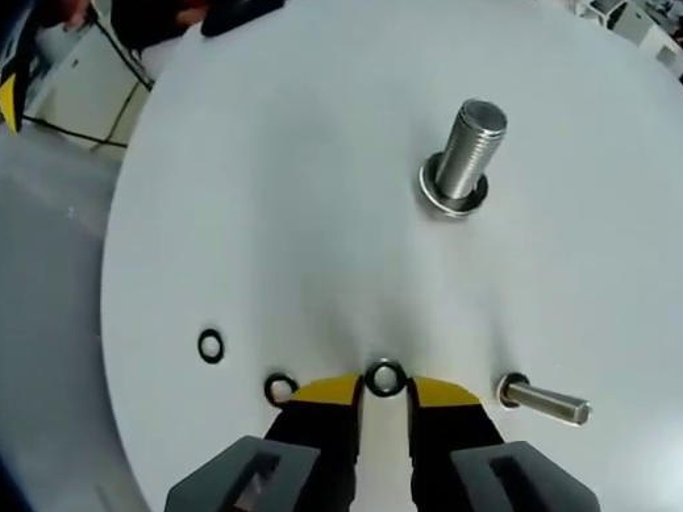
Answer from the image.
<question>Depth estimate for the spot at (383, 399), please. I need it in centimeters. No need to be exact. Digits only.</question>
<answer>12</answer>
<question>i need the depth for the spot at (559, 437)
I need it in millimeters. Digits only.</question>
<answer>94</answer>
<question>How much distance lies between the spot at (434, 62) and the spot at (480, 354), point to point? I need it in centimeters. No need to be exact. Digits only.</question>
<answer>21</answer>
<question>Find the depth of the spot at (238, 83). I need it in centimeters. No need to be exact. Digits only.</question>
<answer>19</answer>
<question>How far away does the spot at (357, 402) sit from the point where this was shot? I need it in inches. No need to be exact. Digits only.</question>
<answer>3</answer>
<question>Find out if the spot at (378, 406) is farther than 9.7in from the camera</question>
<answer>No.</answer>
